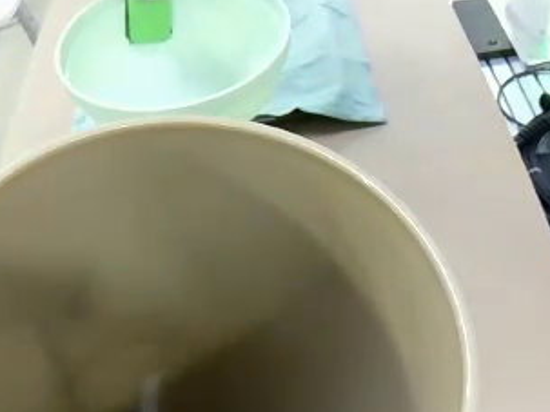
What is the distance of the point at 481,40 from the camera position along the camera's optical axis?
96.5cm

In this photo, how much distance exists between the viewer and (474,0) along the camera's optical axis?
40.67 inches

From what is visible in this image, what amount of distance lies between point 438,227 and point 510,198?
0.077 metres

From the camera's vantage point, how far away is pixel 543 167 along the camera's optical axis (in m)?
0.770

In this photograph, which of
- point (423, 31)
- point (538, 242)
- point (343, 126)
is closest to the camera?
point (538, 242)

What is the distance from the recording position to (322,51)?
0.754m

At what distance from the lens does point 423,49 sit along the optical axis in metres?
0.752

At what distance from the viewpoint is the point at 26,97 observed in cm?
87.5

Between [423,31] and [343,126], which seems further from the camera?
[423,31]

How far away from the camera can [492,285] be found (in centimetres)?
53.5

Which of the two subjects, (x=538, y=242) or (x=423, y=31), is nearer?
(x=538, y=242)

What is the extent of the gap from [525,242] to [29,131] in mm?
614

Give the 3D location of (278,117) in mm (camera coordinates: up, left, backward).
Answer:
(98, -5, -722)

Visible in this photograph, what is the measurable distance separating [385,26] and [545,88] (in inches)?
10.61

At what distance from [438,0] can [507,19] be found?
229 mm

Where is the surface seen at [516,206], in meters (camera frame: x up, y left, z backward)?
(0.003, -0.224, -0.584)

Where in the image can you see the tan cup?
(182, 372)

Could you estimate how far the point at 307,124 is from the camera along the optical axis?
70.8 cm
